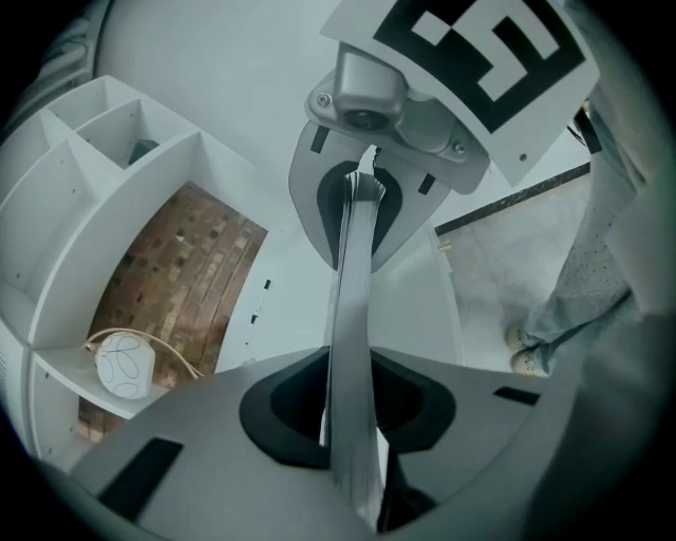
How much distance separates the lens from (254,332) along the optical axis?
0.470m

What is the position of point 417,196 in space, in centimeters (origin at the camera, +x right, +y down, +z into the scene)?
(4.6, -4.3, 8.4)

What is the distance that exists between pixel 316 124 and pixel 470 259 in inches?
39.36

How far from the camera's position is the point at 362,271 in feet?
0.368

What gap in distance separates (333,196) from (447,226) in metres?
0.997

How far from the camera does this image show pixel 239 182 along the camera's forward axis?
486 millimetres

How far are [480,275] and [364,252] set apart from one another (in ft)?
2.981

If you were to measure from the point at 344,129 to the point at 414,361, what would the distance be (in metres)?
0.125

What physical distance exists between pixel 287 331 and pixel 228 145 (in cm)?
59.5

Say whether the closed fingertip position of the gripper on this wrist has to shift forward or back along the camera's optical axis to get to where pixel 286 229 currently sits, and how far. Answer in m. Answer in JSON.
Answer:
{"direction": "forward", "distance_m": 0.562}

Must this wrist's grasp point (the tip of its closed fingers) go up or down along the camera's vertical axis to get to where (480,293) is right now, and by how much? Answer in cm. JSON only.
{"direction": "down", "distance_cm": 7.1}

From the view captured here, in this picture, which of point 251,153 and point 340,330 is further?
point 251,153

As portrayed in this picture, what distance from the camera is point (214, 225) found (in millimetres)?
558

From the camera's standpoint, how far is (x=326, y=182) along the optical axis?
9.1cm

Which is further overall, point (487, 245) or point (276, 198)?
point (487, 245)

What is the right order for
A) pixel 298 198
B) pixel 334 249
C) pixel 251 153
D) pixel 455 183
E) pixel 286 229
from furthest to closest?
pixel 286 229, pixel 251 153, pixel 334 249, pixel 298 198, pixel 455 183

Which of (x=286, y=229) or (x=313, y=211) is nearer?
(x=313, y=211)

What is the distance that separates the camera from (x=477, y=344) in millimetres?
568

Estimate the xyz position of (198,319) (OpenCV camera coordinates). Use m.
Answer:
(-0.478, 0.174, 0.427)

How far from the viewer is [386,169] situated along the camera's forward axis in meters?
0.078

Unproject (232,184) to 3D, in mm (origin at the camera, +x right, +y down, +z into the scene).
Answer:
(-394, -314, 492)

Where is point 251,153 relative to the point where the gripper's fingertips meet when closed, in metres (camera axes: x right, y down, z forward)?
(-0.289, -0.424, 0.304)

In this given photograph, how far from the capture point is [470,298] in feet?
2.209

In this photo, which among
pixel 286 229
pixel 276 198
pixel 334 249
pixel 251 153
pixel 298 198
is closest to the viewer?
pixel 298 198

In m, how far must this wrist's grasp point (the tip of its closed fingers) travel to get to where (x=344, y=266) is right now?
0.055

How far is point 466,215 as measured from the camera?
2.417ft

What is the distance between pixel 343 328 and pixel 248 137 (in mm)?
593
